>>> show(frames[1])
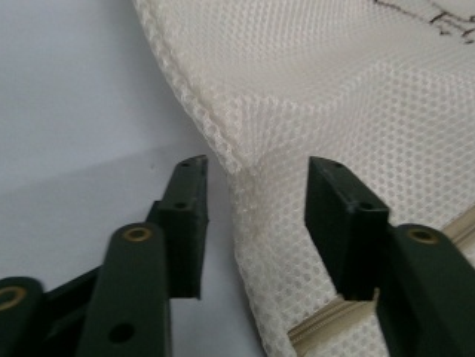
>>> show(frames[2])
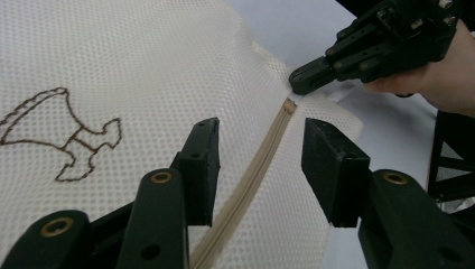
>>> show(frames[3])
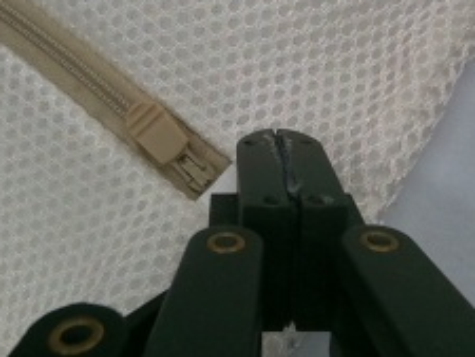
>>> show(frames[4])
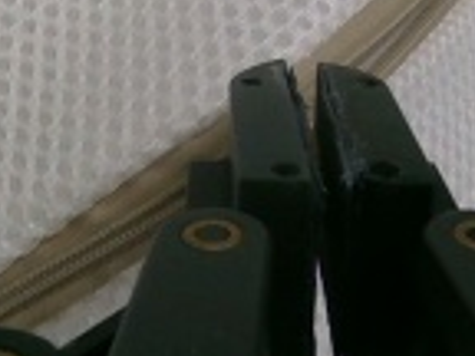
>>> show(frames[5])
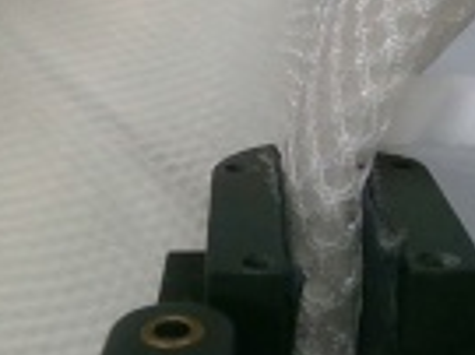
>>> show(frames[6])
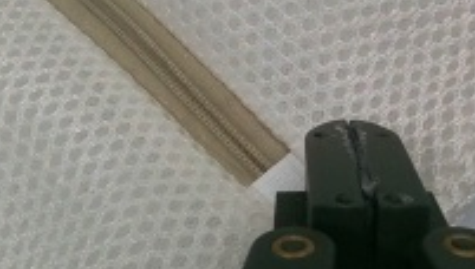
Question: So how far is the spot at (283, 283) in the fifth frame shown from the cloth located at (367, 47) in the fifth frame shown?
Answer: ~4.7 cm

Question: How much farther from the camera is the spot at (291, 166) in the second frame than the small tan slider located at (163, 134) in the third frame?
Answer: 10.4 cm

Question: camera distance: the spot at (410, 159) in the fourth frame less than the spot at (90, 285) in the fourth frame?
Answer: yes

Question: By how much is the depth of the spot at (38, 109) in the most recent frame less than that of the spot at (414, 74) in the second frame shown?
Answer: 10.9 cm

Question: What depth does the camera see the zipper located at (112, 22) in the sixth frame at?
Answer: ~12.5 cm

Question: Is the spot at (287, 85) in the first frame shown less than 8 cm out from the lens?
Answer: no

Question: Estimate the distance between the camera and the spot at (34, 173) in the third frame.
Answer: ~10.5 cm

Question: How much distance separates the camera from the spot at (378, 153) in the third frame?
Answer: ~9.7 cm

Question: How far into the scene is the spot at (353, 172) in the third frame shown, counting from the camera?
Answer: ~9.7 cm

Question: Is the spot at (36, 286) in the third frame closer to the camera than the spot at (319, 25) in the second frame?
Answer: yes

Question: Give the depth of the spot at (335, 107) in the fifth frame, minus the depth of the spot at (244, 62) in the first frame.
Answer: -3.4 cm

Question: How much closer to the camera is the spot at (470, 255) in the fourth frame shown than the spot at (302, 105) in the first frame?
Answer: 5.9 cm

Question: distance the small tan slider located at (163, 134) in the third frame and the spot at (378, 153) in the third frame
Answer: ~4.7 cm

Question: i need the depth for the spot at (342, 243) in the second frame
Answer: ~20.0 cm

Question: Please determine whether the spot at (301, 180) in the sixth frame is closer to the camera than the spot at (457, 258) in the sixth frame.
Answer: no

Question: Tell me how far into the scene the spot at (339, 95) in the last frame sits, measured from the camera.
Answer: ~10.1 cm

